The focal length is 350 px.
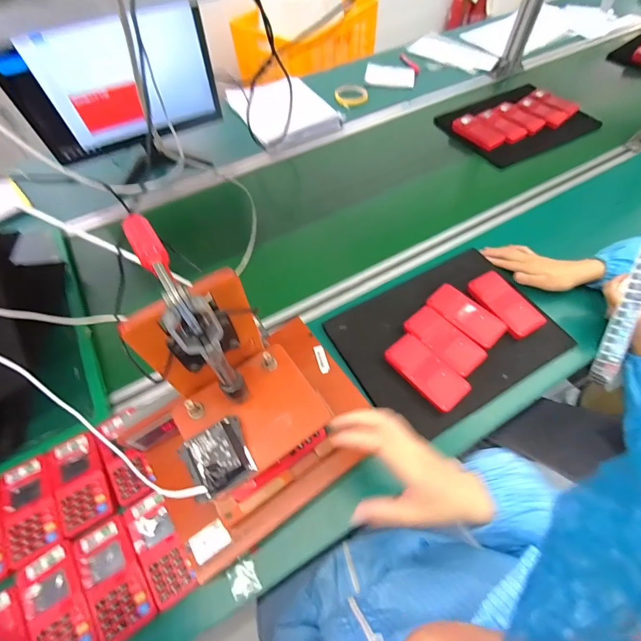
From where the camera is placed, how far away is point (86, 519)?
44.2 cm

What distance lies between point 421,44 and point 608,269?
0.992m

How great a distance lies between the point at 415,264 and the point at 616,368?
0.363 m

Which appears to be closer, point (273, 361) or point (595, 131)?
point (273, 361)

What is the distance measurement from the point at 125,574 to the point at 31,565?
4.41 inches

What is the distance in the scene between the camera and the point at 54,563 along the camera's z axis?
41.0 cm

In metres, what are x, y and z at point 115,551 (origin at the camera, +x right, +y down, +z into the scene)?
(-0.246, 0.277, 0.417)

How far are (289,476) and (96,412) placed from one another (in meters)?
0.314

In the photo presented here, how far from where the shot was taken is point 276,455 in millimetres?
343

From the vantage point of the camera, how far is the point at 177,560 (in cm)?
41.5

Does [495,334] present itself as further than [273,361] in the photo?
Yes

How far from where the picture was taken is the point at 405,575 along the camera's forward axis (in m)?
0.330

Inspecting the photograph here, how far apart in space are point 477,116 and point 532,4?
0.338 metres

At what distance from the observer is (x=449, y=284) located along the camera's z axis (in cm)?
60.6

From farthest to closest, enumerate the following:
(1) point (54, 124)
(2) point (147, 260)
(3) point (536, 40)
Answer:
(3) point (536, 40)
(1) point (54, 124)
(2) point (147, 260)

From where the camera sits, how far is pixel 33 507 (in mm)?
443

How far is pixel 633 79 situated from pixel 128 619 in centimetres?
175.6

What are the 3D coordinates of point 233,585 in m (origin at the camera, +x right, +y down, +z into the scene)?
(-0.104, 0.318, 0.415)

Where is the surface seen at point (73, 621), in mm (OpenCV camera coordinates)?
(-274, 334, 385)

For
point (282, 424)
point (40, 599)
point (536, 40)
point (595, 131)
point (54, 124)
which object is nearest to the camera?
point (282, 424)

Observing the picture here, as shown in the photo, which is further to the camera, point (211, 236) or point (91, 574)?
point (211, 236)

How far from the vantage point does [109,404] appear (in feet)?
1.738

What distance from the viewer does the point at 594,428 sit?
0.667 m
